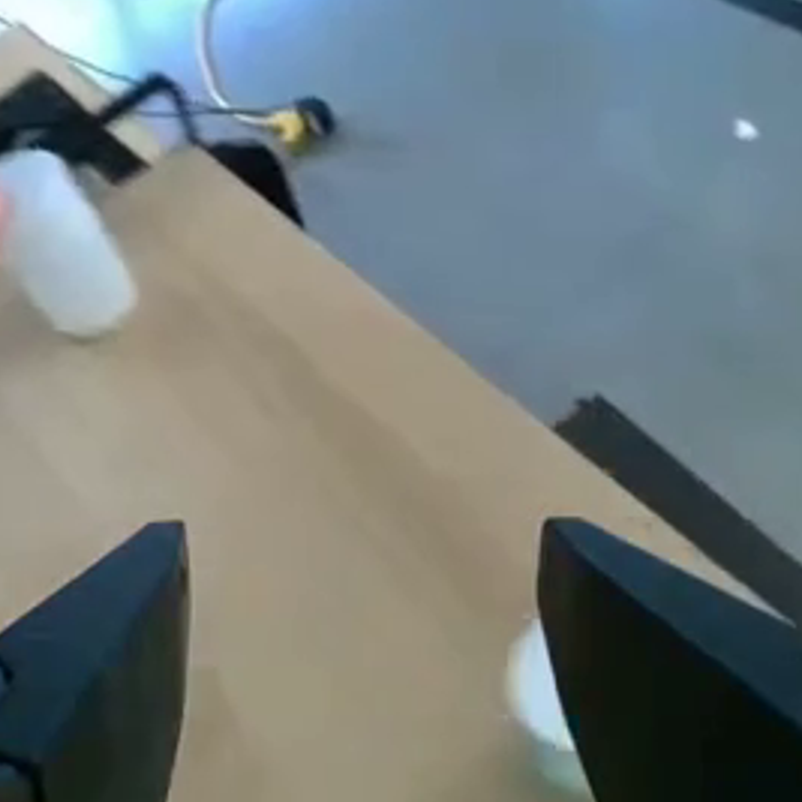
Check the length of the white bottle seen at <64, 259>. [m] 0.067 meters
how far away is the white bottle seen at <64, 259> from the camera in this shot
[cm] 31.1 centimeters
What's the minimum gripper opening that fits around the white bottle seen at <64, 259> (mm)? 33 millimeters
